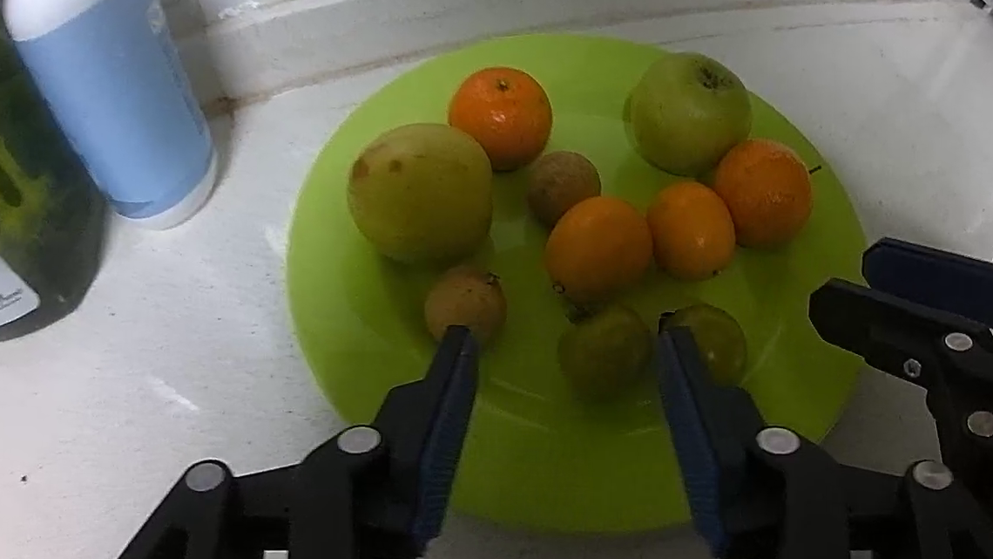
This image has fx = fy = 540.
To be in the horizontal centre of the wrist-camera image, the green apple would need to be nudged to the left.
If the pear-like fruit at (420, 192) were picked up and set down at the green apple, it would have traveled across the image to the right.
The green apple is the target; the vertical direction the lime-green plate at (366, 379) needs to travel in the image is up.
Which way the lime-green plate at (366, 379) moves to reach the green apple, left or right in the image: right.
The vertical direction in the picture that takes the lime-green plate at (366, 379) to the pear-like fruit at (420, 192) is up.
